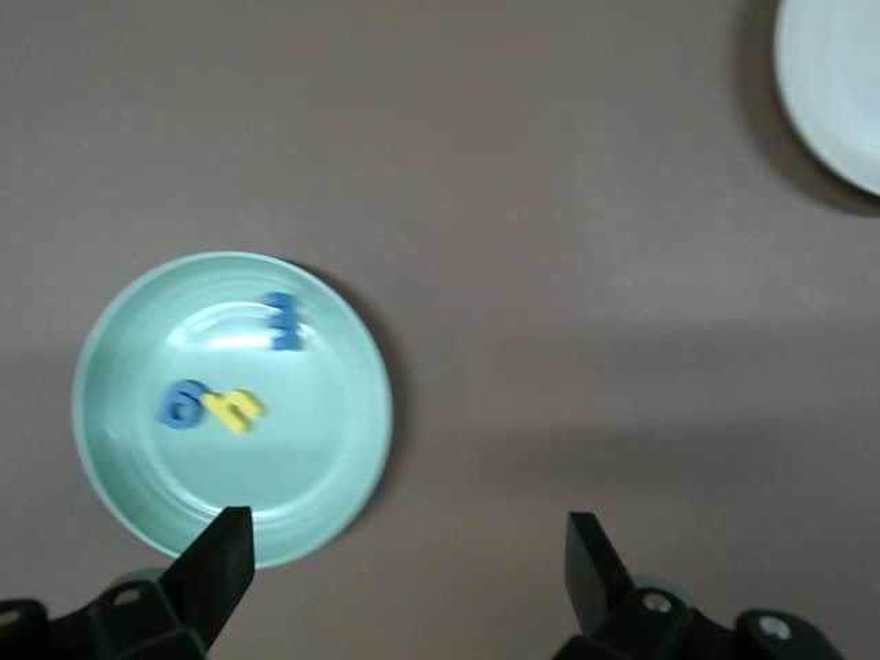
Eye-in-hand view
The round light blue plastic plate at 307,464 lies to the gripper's left.
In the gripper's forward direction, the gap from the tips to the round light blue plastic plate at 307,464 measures 18.3 centimeters.
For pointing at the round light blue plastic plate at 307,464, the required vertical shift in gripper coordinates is down.
